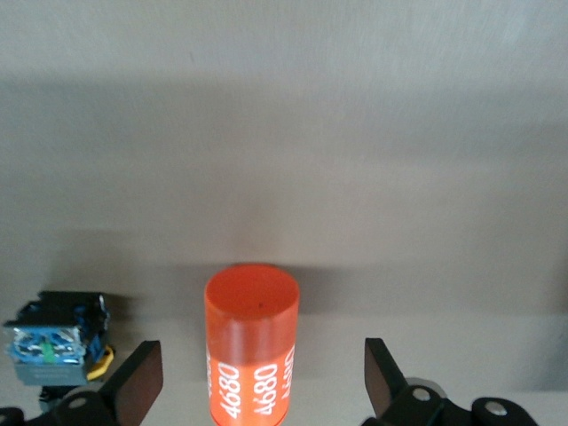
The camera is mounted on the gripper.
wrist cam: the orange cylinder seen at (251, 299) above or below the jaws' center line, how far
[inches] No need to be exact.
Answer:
It's 1 inch up.
